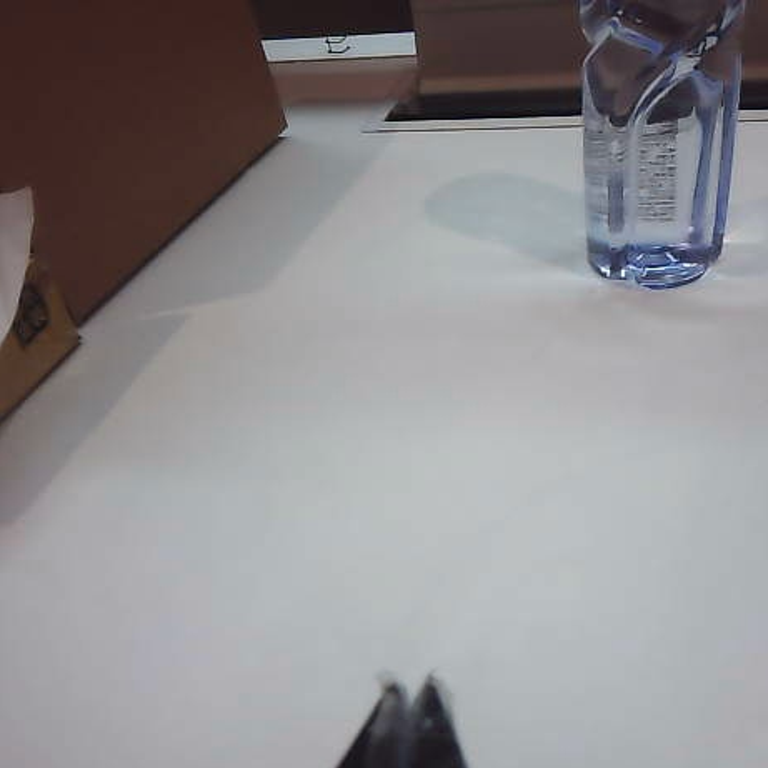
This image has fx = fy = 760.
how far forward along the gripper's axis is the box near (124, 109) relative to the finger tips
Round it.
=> ~0.34 m
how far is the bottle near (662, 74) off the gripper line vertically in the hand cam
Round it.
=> 0.04 m up
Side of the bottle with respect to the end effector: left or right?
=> Right
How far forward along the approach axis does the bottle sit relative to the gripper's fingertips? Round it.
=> ~0.24 m
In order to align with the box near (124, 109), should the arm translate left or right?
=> Left
